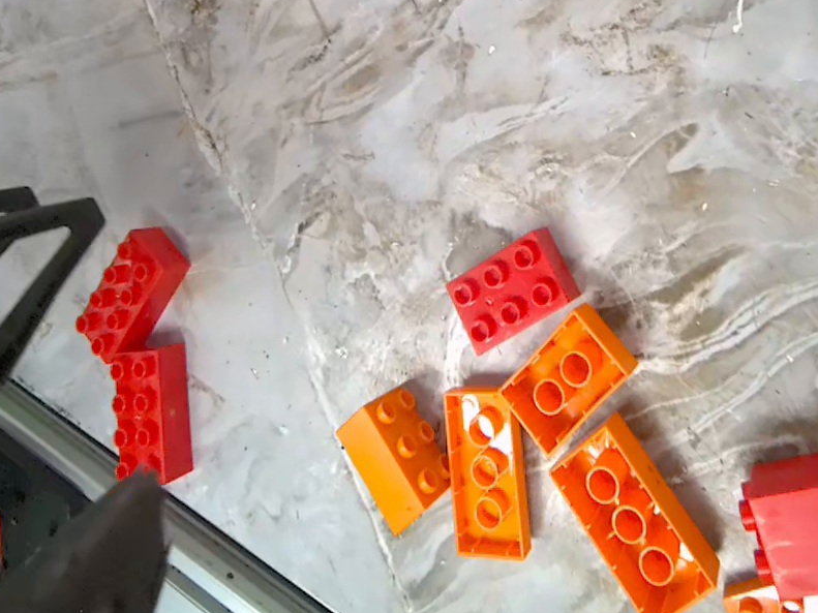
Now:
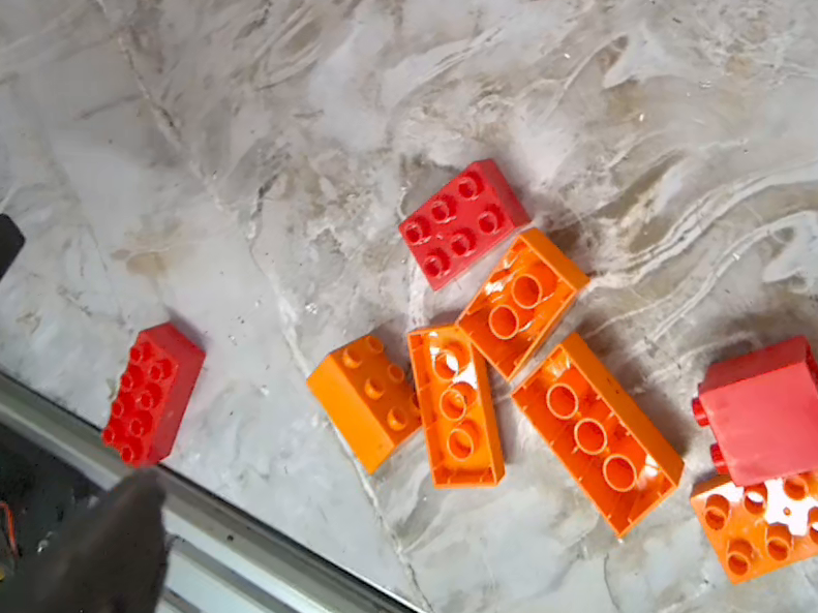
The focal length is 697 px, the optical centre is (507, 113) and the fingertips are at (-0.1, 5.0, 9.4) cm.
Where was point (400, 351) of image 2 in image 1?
[432, 409]
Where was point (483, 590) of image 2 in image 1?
out of view
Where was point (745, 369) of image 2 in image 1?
[794, 477]
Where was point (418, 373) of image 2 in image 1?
[450, 435]
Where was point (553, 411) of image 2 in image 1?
[592, 495]
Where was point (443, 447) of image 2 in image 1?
[469, 513]
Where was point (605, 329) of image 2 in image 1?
[647, 413]
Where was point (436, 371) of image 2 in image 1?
[469, 435]
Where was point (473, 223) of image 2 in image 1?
[526, 292]
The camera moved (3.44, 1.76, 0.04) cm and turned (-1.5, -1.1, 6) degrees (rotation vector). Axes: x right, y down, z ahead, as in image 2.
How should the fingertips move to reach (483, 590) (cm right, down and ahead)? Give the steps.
In image 1: out of view, so can't triangulate
Depth ≈ 31.0 cm
Right of the camera ≈ -1.0 cm
Down from the camera ≈ 19.9 cm
From the fingertips = (right, down, depth) − fingertips = (-1.0, 19.9, 31.0) − (-0.1, 5.0, 9.4) = (-0.9, 14.9, 21.6) cm
Would the fingertips close on that exact spot? no
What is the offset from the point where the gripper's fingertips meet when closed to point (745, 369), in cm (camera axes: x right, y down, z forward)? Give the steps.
In image 1: (794, 477)
Lens distortion: small
Without the rotation = (794, 477) rotated by (1.5, 1.1, -6) degrees = (842, 425)
Parallax in x = 842 − 745 = 97 px
Pixels from centre = 842 − 507 = 335 px
Depth = (focal length × move right − pixels from centre × move ahead) ÷ parallax = (697 × 3.44 − 335 × 0.04) ÷ 97 = (2397.68 − 13.4) ÷ 97 = 2384.28 ÷ 97 = 24.6 cm
Right of the camera ≈ 8.4 cm
Down from the camera ≈ 8.5 cm
From the fingertips = (right, down, depth) − fingertips = (8.4, 8.5, 24.6) − (-0.1, 5.0, 9.4) = (8.5, 3.5, 15.2) cm
Would the fingertips close on that exact spot? no
